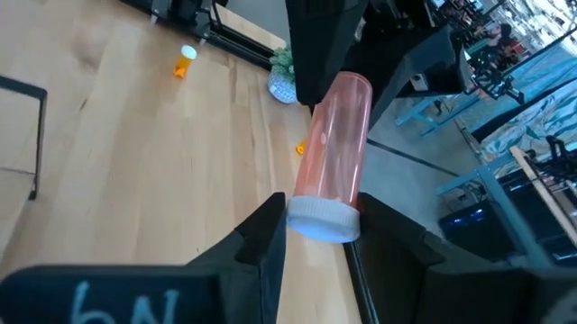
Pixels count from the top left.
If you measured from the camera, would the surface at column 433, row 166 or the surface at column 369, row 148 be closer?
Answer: the surface at column 369, row 148
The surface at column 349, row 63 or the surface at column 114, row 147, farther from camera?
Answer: the surface at column 114, row 147
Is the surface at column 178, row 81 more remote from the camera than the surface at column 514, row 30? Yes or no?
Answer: no
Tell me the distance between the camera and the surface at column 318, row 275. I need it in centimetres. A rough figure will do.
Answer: 51 cm
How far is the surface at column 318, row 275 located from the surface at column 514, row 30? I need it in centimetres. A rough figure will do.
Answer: 415 cm
